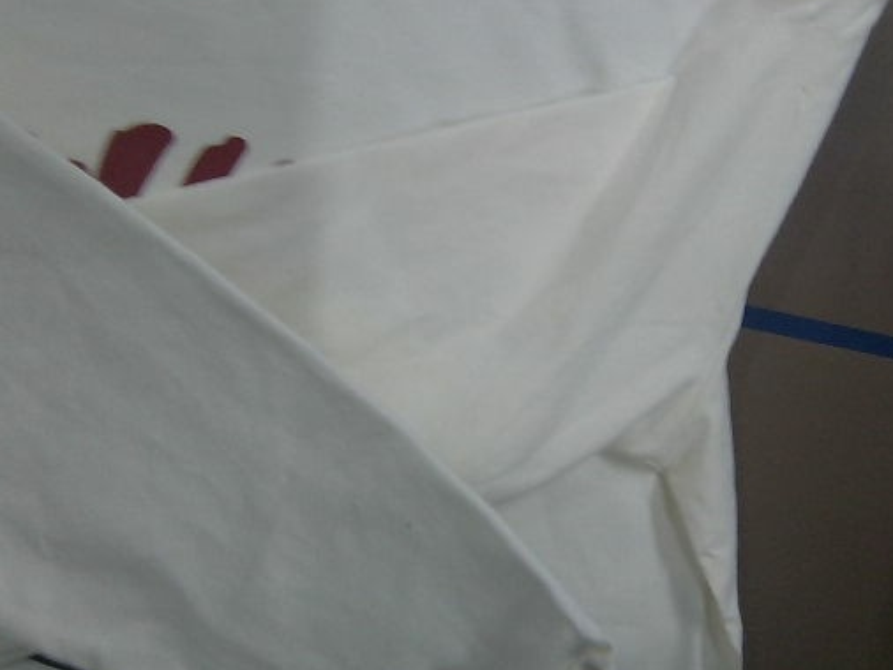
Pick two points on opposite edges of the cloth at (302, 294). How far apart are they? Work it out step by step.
Real size ≈ 24.8 cm
Edge pixels: (0, 294), (743, 294)
Size in pixels = 743 − 0 = 743 px
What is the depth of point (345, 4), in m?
0.289
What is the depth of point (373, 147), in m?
0.293
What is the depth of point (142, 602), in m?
0.212
